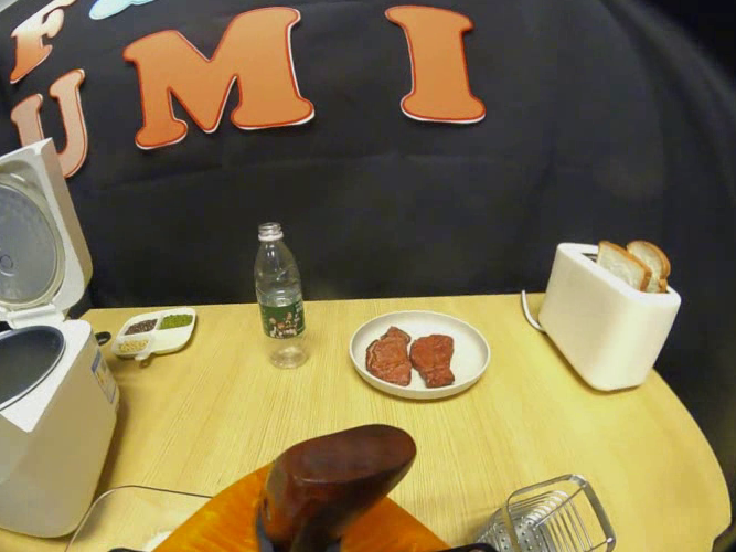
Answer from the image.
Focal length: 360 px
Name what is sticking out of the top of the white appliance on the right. Two slices of bread
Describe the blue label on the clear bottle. The label on the clear bottle is green, not blue.
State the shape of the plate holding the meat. Round
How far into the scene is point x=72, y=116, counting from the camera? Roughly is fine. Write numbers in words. Five hundred four millimetres.
